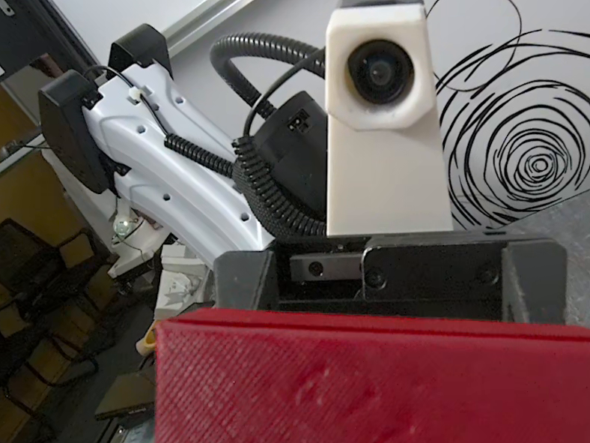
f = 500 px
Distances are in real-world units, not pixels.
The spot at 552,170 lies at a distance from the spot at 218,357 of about 67.5 cm.
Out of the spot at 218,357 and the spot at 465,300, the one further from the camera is the spot at 465,300.
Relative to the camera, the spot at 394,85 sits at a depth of 15.9 cm.
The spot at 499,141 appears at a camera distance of 64.8 cm.
